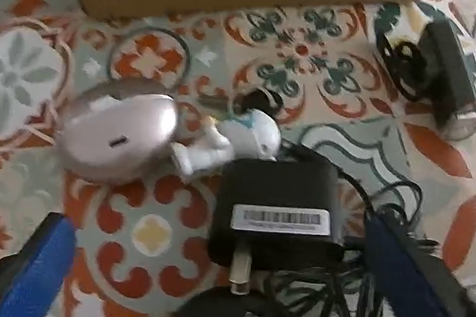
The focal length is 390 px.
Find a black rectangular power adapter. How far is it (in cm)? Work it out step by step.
Position in the image: (281, 210)
Endpoints: (213, 214), (342, 216)
Apparent span = sqrt((342 - 213)^2 + (216 - 214)^2) = 129 px
True span ≈ 5.1 cm
Depth = focal length * true span / apparent span = 390 * 5.1 / 129 = 15.4 cm
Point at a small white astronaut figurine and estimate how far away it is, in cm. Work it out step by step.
Position in the image: (253, 133)
Endpoints: (171, 155), (278, 128)
Apparent span = sqrt((278 - 171)^2 + (155 - 128)^2) = 110 px
True span ≈ 5.0 cm
Depth = focal length * true span / apparent span = 390 * 5.0 / 110 = 17.7 cm
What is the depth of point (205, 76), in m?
0.22
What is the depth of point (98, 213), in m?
0.18
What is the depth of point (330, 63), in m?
0.22
